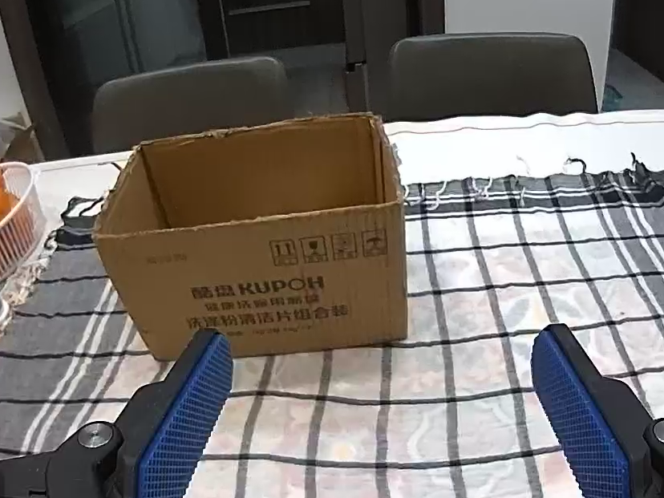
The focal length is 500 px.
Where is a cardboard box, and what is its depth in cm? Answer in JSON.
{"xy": [267, 234], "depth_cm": 32.8}
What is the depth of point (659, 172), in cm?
60.3
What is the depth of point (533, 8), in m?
1.460
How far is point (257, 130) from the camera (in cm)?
44.0
